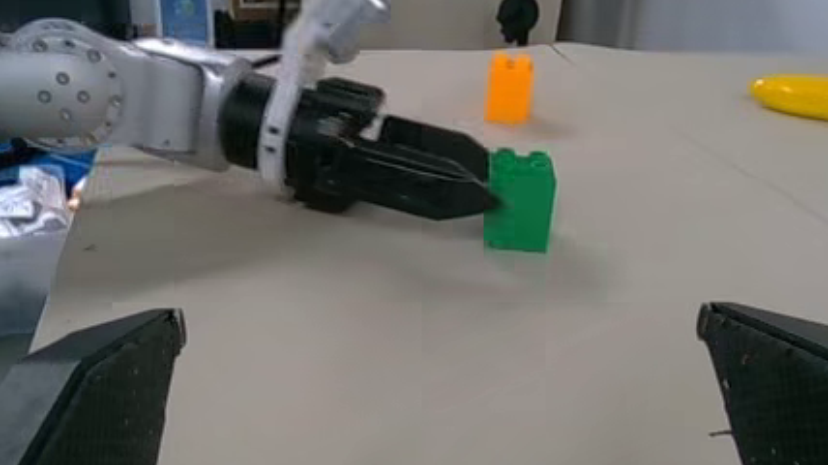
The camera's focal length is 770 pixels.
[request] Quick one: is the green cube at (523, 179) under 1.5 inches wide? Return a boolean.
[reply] true
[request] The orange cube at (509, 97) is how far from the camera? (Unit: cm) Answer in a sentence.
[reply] The camera sees the orange cube at (509, 97) at a depth of 53.7 centimeters.
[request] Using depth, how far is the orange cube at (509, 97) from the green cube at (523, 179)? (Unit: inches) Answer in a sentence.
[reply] In the real scene, the orange cube at (509, 97) and the green cube at (523, 179) are separated by 8.1 inches, point to point.
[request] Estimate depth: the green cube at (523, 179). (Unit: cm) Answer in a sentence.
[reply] The green cube at (523, 179) appears at a camera distance of 34.6 centimeters.
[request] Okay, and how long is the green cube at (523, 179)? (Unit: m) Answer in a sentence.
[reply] In real life, the green cube at (523, 179) is about 0.044 meters long.
